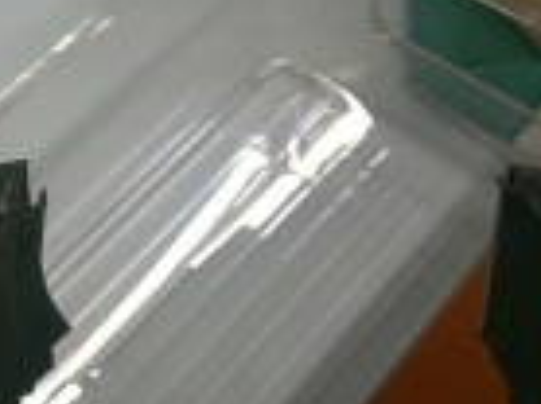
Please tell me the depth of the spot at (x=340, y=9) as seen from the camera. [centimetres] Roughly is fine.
Approximately 30 centimetres.
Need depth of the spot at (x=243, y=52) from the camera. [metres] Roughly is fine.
Approximately 0.29 metres.
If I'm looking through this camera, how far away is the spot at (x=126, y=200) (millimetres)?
Approximately 264 millimetres.
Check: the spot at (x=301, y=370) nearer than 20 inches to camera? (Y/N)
Y.
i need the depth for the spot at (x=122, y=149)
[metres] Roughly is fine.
Approximately 0.27 metres.
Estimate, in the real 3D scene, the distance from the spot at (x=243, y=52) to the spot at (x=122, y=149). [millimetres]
Approximately 56 millimetres.
